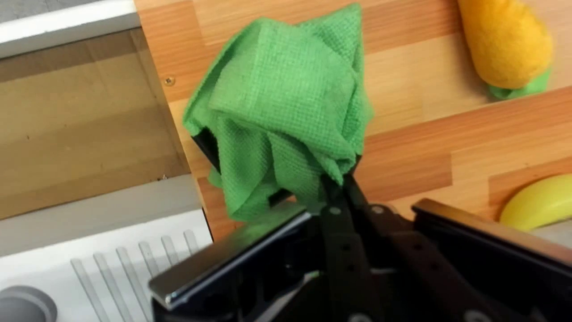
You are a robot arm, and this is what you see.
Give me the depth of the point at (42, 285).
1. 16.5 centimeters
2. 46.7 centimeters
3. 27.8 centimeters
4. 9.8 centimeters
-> 3. 27.8 centimeters
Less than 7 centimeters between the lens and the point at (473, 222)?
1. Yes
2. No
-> 2. No
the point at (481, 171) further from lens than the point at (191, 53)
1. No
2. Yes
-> 2. Yes
